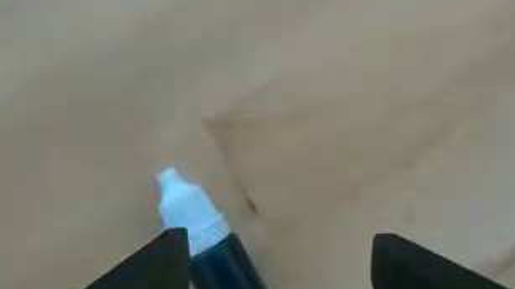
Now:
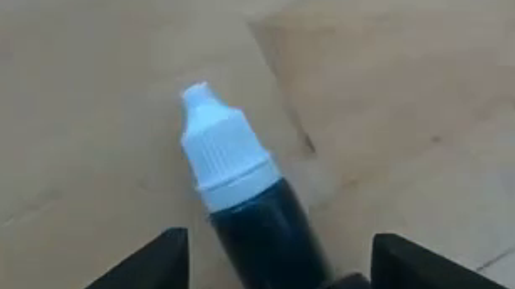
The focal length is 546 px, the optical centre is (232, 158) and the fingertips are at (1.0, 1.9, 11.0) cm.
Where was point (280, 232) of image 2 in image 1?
[232, 272]
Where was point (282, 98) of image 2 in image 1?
[230, 173]
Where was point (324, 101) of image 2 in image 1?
[262, 173]
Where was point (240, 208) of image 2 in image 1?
[202, 255]
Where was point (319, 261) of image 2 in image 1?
out of view
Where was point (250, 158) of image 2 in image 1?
[208, 219]
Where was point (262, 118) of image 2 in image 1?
[215, 189]
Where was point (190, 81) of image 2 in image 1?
[162, 166]
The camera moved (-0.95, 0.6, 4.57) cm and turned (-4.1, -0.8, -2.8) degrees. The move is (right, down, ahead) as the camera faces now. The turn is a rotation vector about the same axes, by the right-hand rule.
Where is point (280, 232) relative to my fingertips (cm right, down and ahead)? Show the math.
Match in image 1: (232, 272)
Lens distortion: small
Without the rotation = (232, 272) rotated by (4.1, 0.8, 2.8) degrees = (235, 232)
Disparity in x = 235 - 280 = -45 px
Pixels from centre = 235 - 232 = 3 px
Depth = (focal length * move right - pixels from centre * move ahead) / disparity = (546 * (-0.95) - 3 * 4.57) / (-45) = (-518.7 - 13.71) / (-45) = -532.41 / (-45) = 11.8 cm
Right of the camera = (x - centre x) * depth / focal length = (280 - 232) * 11.8 / 546 = 1.0 cm
Down from the camera = (y - centre y) * depth / focal length = (232 - 158) * 11.8 / 546 = 1.6 cm
From the fingertips = (right, down, depth) - fingertips = (1.0, 1.6, 11.8) - (1.0, 1.9, 11.0) = (0.0, -0.3, 0.8) cm
Is that point where the fingertips would close? maybe
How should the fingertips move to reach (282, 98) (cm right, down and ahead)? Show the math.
Match in image 1: (230, 173)
Lens distortion: small
Without the rotation = (230, 173) rotated by (4.1, 0.8, 2.8) degrees = (238, 134)
Disparity in x = 238 - 282 = -44 px
Pixels from centre = 238 - 232 = 6 px
Depth = (focal length * move right - pixels from centre * move ahead) / disparity = (546 * (-0.95) - 6 * 4.57) / (-44) = (-518.7 - 27.42) / (-44) = -546.12 / (-44) = 12.4 cm
Right of the camera = (x - centre x) * depth / focal length = (282 - 232) * 12.4 / 546 = 1.1 cm
Down from the camera = (y - centre y) * depth / focal length = (98 - 158) * 12.4 / 546 = -1.4 cm
From the fingertips = (right, down, depth) - fingertips = (1.1, -1.4, 12.4) - (1.0, 1.9, 11.0) = (0.1, -3.3, 1.4) cm
Is that point where the fingertips would close? no
